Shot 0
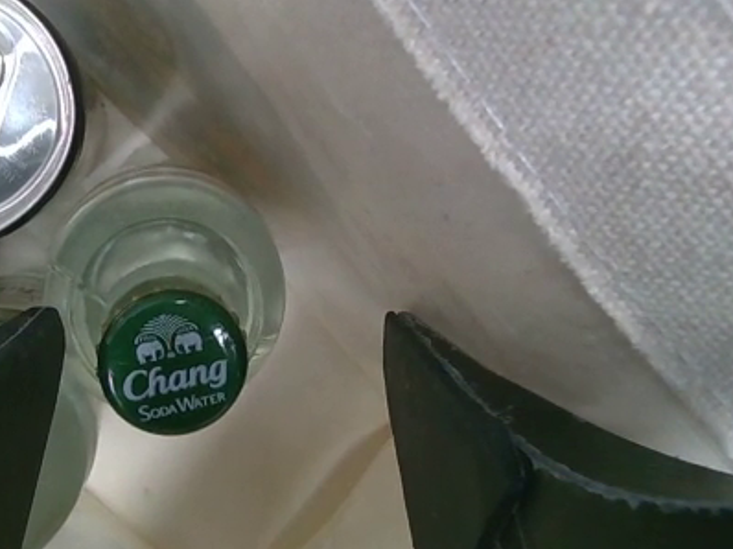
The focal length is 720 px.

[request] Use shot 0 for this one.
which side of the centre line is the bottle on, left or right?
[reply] left
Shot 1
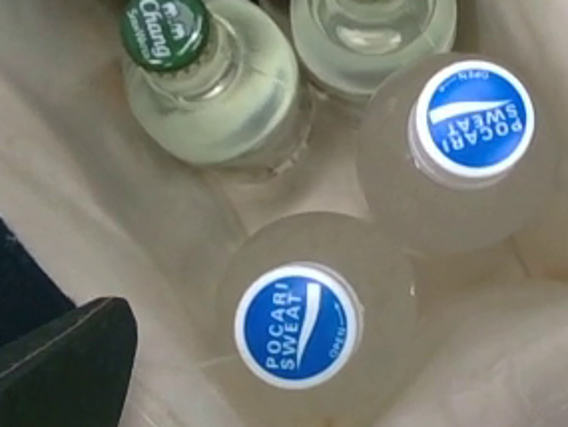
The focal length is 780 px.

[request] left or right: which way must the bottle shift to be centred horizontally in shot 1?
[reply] left
